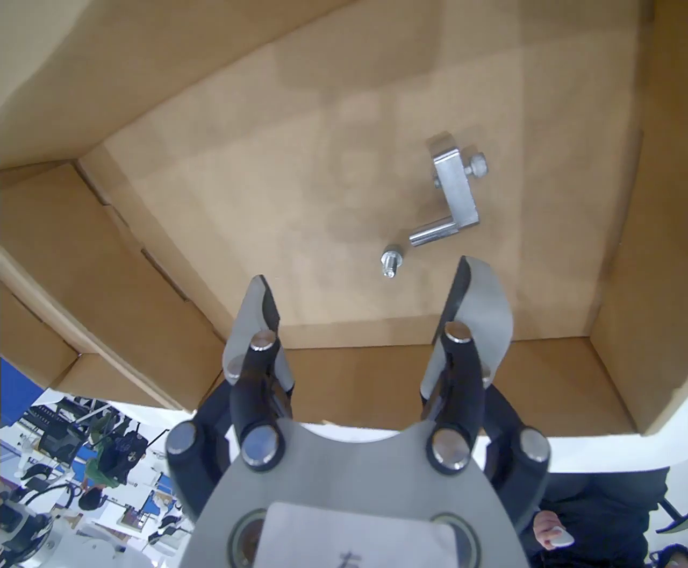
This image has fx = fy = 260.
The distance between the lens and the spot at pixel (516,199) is 0.124 m.
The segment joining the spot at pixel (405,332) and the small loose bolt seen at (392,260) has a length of 0.071 m.
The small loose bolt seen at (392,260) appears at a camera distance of 0.149 m.
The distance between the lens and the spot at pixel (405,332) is 0.193 m.
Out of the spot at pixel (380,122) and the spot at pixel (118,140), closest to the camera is the spot at pixel (380,122).
